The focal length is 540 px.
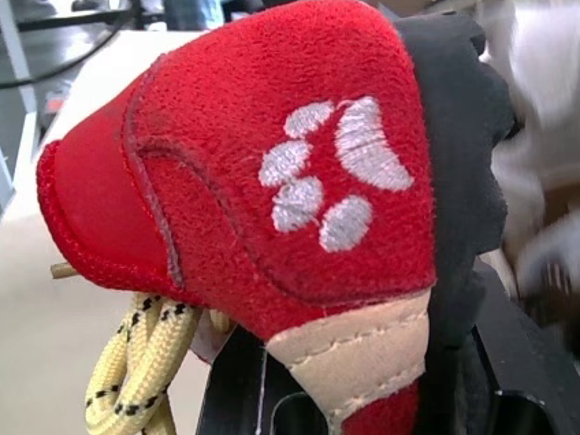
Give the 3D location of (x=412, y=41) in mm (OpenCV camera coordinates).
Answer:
(14, -20, 62)

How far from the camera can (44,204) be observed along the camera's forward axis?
0.08 m

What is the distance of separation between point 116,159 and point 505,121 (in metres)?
0.05

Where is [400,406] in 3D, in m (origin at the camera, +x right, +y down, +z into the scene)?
(0.013, 0.022, 0.061)

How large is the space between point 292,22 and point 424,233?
0.093 feet

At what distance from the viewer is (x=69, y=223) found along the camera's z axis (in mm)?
73

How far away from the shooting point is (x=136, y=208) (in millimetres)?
66

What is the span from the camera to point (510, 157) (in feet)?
0.46

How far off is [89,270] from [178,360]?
0.055 feet

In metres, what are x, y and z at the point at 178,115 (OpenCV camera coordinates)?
(-0.013, -0.012, 0.062)

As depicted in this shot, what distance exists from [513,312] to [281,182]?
3.9cm

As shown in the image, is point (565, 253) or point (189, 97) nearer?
point (189, 97)

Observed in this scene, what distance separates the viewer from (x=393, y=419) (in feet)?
0.20

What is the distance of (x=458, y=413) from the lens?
0.210 ft

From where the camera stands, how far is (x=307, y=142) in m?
0.06

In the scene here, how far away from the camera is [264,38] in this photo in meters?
0.06

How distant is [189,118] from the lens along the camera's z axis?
6.2 cm

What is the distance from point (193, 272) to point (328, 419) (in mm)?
23

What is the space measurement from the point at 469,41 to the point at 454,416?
4.6 cm

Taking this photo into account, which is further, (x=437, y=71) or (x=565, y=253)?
(x=565, y=253)
